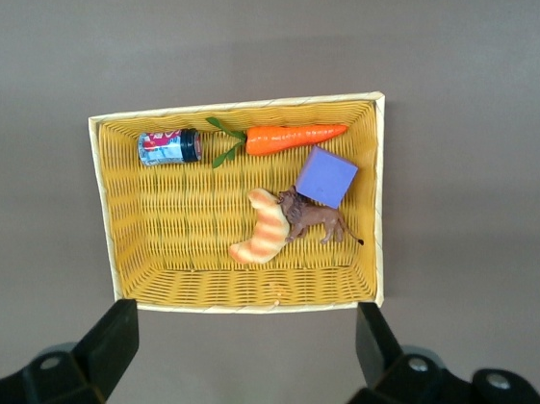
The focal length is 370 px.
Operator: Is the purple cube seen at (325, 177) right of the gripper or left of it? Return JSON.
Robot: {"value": "right"}
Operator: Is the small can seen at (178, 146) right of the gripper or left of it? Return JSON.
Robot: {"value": "left"}
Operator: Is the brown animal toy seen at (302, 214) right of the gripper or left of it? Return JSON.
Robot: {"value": "right"}
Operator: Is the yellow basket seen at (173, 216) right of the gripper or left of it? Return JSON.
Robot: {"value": "left"}
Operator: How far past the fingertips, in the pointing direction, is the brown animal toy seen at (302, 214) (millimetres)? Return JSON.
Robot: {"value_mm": 362}
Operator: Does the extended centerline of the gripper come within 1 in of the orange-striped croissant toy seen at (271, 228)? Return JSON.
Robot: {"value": false}
